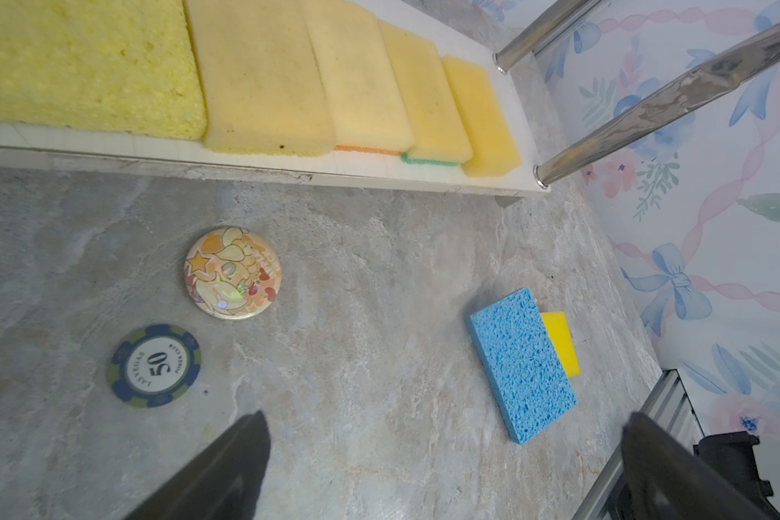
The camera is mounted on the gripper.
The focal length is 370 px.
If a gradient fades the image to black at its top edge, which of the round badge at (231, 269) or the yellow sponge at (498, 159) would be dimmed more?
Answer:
the yellow sponge
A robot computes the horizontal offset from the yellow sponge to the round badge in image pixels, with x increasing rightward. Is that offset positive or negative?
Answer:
negative
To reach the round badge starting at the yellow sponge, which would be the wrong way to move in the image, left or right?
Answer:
right
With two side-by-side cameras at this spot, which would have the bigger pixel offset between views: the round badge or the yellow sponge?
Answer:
the round badge
